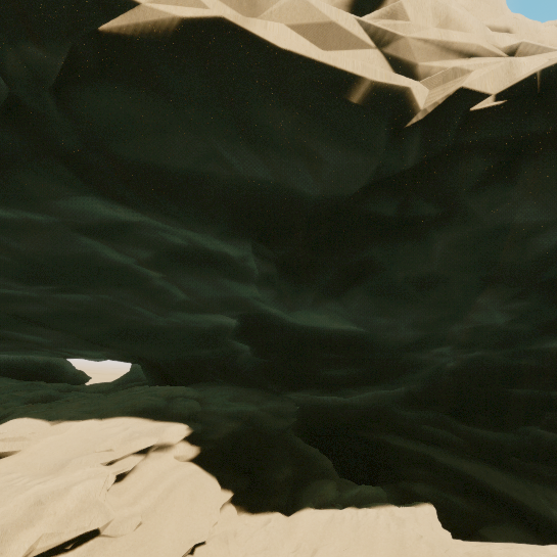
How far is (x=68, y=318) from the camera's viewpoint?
894 centimetres

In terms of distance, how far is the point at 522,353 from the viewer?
863cm

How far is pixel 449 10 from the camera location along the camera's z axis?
5.51m

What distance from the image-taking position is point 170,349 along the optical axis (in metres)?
11.7

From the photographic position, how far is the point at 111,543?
4363mm

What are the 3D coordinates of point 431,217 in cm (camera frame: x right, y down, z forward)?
(264, -106, 576)

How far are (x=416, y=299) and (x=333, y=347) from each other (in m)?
2.65

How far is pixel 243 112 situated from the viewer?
471cm

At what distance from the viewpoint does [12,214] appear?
5.57m

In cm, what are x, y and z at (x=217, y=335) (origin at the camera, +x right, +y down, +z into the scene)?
(-216, 200, 1134)

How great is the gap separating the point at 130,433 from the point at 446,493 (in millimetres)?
9645

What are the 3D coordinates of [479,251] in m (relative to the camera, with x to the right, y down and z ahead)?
(3.78, -0.50, 6.32)

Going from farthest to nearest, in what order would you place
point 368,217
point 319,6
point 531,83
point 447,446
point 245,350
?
1. point 447,446
2. point 245,350
3. point 368,217
4. point 319,6
5. point 531,83

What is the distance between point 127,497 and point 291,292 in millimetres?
4628

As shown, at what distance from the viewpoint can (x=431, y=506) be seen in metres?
6.37

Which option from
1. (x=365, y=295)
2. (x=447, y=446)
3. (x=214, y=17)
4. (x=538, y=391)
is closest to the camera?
(x=214, y=17)

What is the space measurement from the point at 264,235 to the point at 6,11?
4.45m

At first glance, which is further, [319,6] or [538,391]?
[538,391]

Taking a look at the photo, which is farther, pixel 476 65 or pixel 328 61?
pixel 476 65

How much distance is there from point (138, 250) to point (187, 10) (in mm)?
4345

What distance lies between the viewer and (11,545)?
3.56 metres

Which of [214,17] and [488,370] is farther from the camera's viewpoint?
[488,370]

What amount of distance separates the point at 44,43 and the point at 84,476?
563cm
